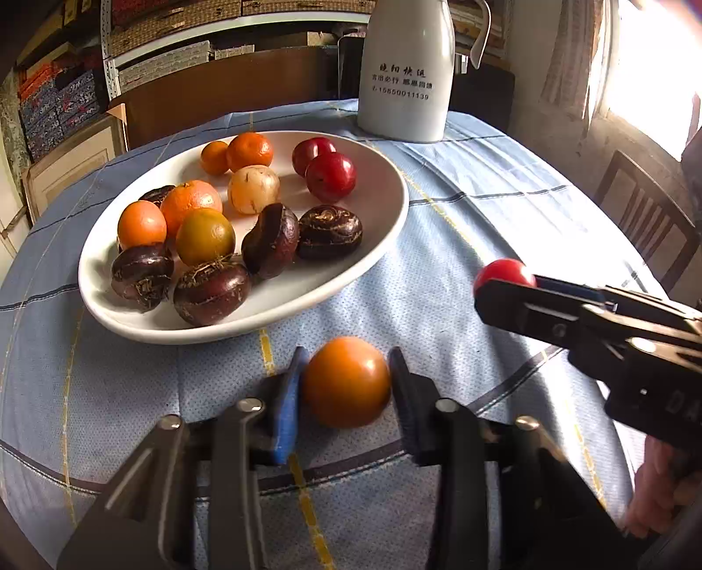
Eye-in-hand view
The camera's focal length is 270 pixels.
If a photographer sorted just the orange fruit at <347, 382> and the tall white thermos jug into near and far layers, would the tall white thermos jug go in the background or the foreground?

the background

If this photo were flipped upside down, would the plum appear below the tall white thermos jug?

no

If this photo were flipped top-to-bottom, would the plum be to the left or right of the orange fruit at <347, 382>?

right

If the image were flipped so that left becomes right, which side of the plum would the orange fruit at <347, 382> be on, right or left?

right

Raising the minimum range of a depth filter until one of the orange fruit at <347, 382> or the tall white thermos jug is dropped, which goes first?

the orange fruit

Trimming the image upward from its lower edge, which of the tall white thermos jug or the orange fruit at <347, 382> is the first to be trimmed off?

the orange fruit

